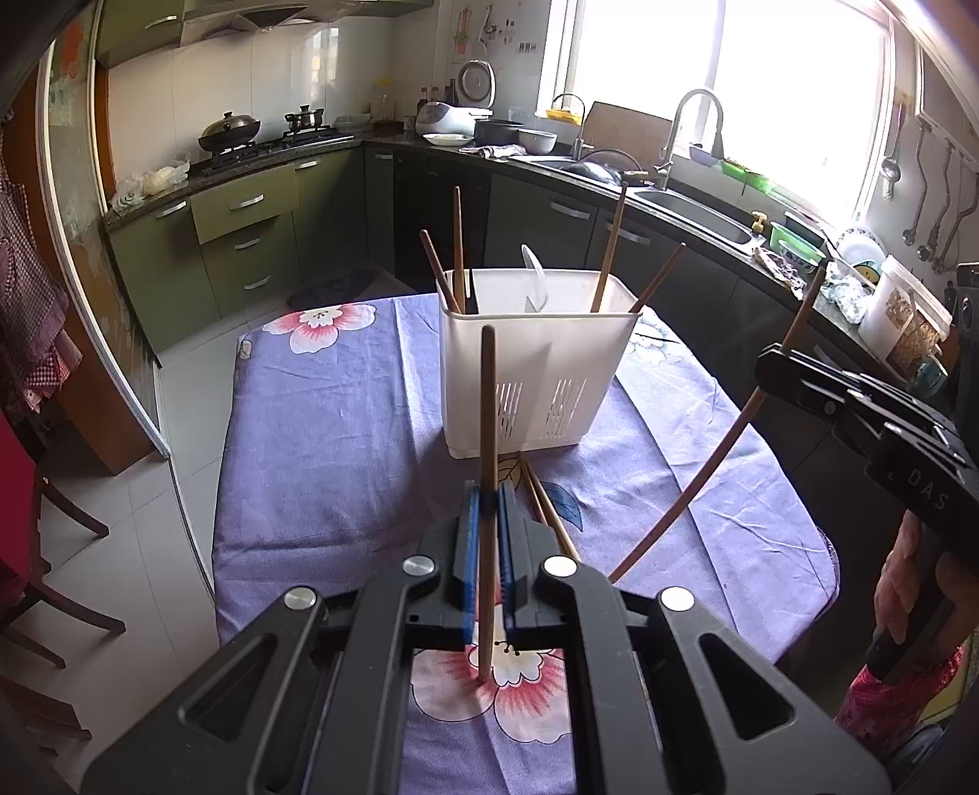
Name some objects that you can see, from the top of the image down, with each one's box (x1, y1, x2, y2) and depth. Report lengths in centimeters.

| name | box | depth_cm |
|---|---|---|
| silver faucet | [653, 88, 724, 190] | 99.7 |
| wooden cutting board | [584, 102, 672, 169] | 105.9 |
| white rice cooker | [415, 102, 492, 136] | 123.8 |
| white plastic basket | [440, 268, 638, 458] | 26.7 |

